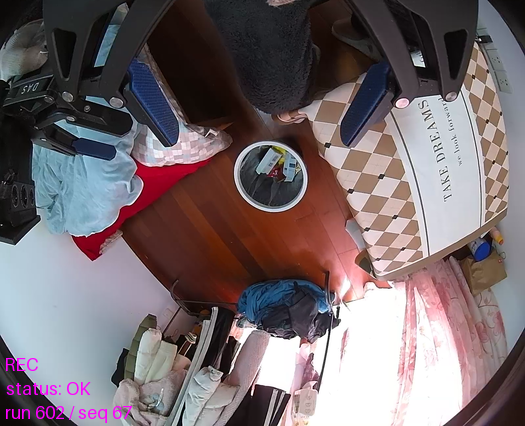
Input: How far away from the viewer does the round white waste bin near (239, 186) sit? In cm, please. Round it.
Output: 71
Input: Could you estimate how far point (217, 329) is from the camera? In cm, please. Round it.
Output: 104
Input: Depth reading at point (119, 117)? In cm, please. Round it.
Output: 11
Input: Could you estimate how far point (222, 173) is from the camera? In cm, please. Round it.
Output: 103
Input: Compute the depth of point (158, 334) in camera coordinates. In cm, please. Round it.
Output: 98
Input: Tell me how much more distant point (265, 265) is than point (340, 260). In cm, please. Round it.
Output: 17
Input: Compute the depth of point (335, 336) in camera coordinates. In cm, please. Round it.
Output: 102
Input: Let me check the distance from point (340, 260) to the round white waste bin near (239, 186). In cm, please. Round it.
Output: 77
